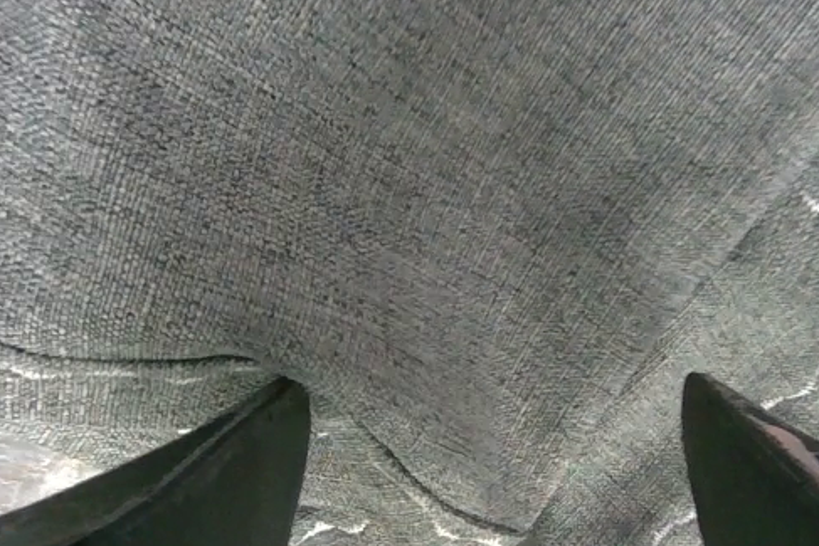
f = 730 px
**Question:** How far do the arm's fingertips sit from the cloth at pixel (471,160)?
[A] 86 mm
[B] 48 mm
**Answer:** [B]

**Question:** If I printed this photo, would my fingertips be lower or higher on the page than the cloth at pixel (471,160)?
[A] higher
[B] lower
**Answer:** [B]

